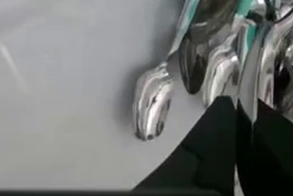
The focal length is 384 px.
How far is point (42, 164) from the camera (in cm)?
22.2
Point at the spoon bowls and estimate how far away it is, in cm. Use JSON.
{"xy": [154, 102], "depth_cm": 25.1}
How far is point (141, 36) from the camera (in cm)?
25.1
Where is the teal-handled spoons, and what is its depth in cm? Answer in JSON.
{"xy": [224, 77], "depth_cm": 30.5}
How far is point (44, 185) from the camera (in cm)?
22.7
